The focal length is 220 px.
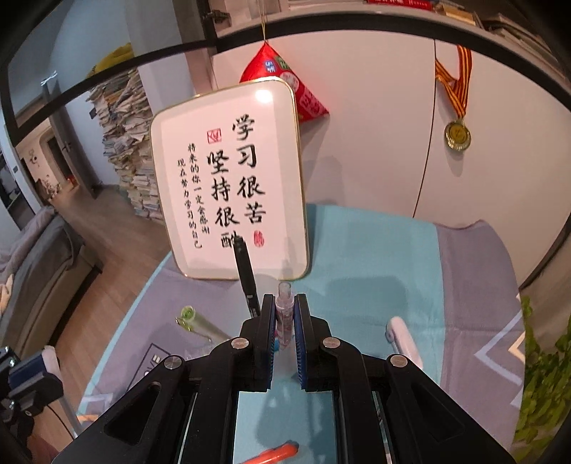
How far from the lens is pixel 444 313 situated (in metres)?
0.20

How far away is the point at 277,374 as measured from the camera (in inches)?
7.84

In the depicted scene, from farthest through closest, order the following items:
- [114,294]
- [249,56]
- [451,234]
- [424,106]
[114,294] > [249,56] > [424,106] > [451,234]

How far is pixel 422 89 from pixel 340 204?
1.247ft

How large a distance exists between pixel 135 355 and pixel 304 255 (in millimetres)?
273

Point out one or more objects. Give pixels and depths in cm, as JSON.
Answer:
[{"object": "white pen", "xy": [403, 339], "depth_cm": 18.0}, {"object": "green pen", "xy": [200, 323], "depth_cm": 12.1}, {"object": "pink pen", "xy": [284, 318], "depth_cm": 11.4}, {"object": "black marker", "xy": [246, 275], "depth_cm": 16.4}, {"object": "sign", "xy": [228, 186], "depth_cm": 24.0}]

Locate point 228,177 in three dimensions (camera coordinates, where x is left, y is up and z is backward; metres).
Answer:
(0.063, 0.074, -0.236)

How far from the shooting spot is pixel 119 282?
3.377 feet

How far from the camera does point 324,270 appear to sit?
280 mm

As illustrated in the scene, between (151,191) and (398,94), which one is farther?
(151,191)

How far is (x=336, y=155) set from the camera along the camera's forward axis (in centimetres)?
48.8

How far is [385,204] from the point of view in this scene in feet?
1.73

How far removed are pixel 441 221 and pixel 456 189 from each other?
0.354 ft

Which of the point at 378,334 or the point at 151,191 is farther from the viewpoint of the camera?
the point at 151,191

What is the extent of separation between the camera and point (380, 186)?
497 mm

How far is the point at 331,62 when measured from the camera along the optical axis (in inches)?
12.67

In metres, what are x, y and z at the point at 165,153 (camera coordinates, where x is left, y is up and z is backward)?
(0.150, 0.115, -0.234)

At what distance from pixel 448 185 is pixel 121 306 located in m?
1.45
